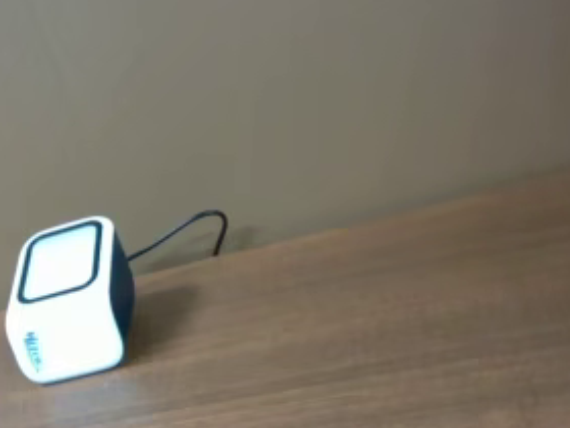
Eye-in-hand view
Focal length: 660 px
Operator: Planning a pinch grasp on the white barcode scanner at pixel (76, 290): how wide is it in cm? Tell me briefly.
Robot: Something like 10.4 cm.
